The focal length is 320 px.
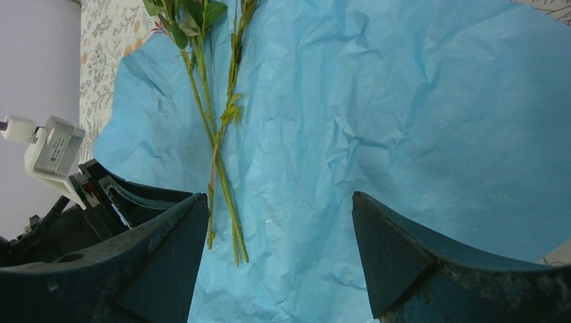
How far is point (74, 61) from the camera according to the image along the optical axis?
2.632 feet

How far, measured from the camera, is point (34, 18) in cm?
74.0

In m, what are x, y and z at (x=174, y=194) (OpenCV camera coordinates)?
(-0.125, 0.037, 0.357)

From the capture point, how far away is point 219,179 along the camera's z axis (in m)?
0.391

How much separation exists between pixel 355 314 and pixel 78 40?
0.934 meters

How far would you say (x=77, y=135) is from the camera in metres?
0.256

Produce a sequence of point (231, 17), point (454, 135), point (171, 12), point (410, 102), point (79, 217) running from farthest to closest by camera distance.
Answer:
point (171, 12) > point (231, 17) > point (79, 217) > point (410, 102) > point (454, 135)

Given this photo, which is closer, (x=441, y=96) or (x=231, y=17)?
(x=441, y=96)

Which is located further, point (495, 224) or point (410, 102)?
point (410, 102)

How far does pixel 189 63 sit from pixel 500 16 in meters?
0.336

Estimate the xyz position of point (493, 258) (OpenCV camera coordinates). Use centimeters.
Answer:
(4.7, 2.2, 7.2)

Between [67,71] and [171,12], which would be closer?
[171,12]

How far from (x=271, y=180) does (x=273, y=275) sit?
0.099 metres

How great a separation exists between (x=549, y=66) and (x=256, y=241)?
0.947 ft

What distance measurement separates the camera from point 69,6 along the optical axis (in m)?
0.800

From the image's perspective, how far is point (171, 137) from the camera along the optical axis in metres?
0.457

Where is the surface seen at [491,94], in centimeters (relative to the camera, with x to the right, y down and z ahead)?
(13.6, -4.4, 20.8)

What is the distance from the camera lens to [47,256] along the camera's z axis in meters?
0.258

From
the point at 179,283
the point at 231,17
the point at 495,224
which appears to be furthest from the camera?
the point at 231,17

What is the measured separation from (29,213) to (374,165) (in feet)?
2.700

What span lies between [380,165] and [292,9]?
190mm

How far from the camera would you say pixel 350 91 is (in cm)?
27.4

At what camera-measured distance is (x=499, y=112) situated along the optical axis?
0.205 metres
